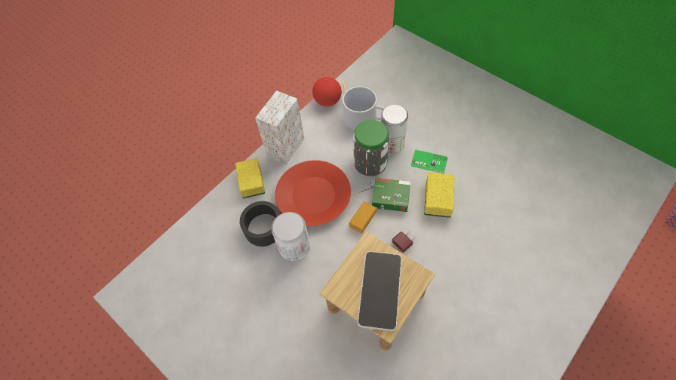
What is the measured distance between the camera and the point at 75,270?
5.771 feet

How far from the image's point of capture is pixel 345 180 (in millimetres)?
1157

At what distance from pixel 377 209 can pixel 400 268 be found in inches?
9.09

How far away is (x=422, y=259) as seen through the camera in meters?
1.062

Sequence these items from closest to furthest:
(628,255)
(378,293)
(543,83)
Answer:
(378,293) < (628,255) < (543,83)

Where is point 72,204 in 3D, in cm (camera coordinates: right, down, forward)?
(-108.7, 6.0, 190.7)

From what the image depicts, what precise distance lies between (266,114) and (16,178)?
150.5 cm

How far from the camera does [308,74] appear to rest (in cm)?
221.6

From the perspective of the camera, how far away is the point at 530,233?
42.64 inches

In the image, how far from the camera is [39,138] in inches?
82.37

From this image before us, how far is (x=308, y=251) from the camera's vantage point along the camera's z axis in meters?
1.075

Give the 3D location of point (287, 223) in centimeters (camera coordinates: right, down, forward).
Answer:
(-10.8, 7.2, 100.2)

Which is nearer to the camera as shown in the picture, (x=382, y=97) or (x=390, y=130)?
(x=390, y=130)

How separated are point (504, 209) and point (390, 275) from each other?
37.4cm

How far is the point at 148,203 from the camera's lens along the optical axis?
6.208 ft

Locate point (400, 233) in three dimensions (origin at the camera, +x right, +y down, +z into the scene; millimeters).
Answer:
(145, 101, 1083)

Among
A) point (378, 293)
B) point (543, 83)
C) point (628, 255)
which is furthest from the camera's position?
point (543, 83)

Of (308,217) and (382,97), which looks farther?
(382,97)

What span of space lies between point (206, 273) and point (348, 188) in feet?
1.282

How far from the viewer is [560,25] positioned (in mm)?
1093

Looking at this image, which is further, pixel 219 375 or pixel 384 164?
pixel 384 164

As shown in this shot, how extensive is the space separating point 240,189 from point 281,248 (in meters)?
0.205

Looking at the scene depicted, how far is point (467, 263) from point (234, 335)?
538 mm
